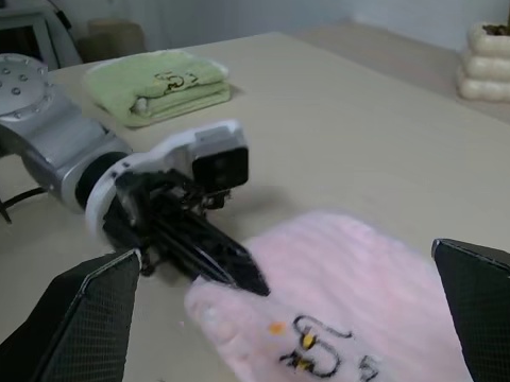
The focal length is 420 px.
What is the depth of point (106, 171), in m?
0.26
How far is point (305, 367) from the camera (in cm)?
22.1
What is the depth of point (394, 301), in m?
0.25
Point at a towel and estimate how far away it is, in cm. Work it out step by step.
Pixel: (147, 88)
Endpoints: (94, 101), (225, 71)
Span in the image = √((225 - 94)² + (101 - 71)²) = 134 px
Actual span ≈ 16.4 cm
Distance from the camera = focal length × actual span / span in the image = 420 × 16.4 / 134 = 51.4 cm
